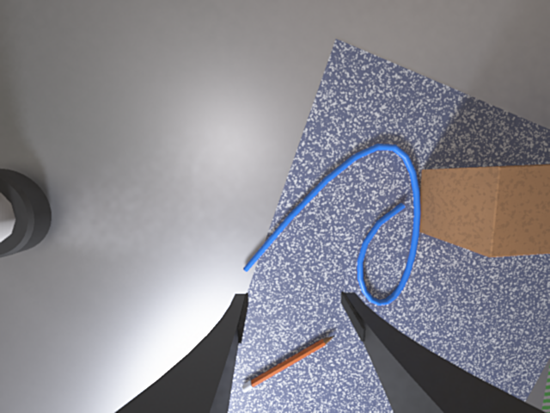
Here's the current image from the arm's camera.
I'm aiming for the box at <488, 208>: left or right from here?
Right.
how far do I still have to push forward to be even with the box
Roughly 77 millimeters.
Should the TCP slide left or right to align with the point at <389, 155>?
Right.
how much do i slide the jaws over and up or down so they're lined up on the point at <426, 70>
155 millimeters to the right, then 164 millimeters up.
